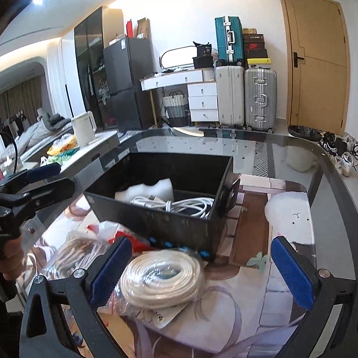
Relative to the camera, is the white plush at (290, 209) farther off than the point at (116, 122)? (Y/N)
N

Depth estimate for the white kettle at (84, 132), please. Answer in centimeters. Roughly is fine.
I'd say 102 centimeters.

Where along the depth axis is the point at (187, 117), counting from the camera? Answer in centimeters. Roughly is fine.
Around 206 centimeters.

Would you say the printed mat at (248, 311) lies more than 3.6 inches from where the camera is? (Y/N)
Y

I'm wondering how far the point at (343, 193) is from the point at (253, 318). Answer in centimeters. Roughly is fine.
It's about 30 centimeters.

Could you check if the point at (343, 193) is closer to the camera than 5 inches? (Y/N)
N

